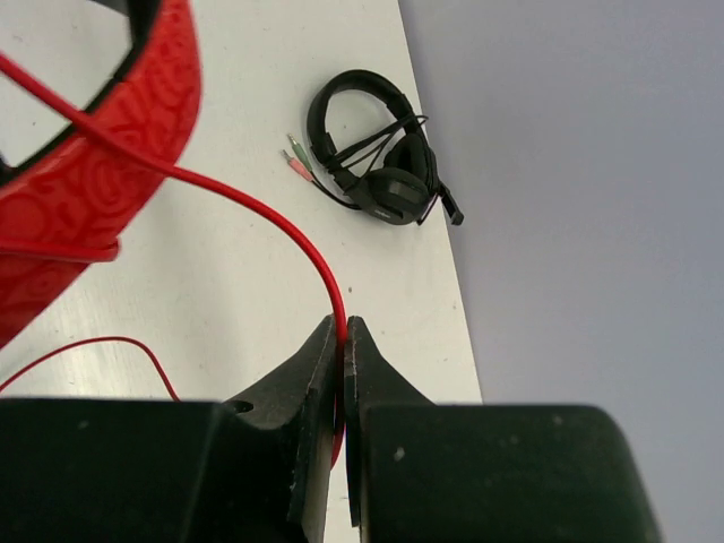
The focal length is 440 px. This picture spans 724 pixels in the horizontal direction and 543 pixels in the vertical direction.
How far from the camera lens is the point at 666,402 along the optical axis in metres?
0.511

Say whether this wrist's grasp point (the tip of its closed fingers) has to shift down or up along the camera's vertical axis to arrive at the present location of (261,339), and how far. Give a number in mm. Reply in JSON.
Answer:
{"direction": "down", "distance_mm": 46}

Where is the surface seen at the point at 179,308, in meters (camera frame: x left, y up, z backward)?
(0.164, -0.027, -0.396)

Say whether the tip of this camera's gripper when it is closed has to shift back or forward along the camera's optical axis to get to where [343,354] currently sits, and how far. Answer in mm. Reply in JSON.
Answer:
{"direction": "back", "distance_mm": 38}

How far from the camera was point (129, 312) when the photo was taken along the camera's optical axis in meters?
0.367

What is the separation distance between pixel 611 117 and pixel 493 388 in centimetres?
40.4

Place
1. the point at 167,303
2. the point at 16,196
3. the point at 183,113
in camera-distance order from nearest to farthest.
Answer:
the point at 16,196
the point at 183,113
the point at 167,303

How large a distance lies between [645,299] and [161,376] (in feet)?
1.709

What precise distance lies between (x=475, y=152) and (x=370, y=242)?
0.705 ft

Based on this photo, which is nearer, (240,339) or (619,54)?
(240,339)

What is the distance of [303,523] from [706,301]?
0.551 meters

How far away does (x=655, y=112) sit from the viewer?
47.1 cm

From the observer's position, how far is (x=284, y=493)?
0.173ft

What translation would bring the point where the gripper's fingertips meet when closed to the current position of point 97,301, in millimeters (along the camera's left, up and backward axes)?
(206, -2, -203)

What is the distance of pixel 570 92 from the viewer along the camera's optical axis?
528 millimetres

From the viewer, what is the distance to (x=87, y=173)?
0.290 ft

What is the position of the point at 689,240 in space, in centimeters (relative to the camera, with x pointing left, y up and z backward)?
(-35.0, 4.0, -46.8)

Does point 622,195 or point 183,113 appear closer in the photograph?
point 183,113

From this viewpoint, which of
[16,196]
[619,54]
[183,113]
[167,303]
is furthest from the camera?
[619,54]

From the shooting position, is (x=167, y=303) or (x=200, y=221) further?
(x=200, y=221)

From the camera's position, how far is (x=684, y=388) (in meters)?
0.496

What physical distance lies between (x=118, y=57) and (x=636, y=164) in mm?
538

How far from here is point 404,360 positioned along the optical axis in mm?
582

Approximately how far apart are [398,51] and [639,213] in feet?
1.315

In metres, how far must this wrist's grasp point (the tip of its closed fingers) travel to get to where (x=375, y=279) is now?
0.414

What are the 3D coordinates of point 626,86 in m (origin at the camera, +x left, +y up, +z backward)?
(-0.293, 0.213, -0.486)

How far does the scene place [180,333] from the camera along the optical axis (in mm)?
394
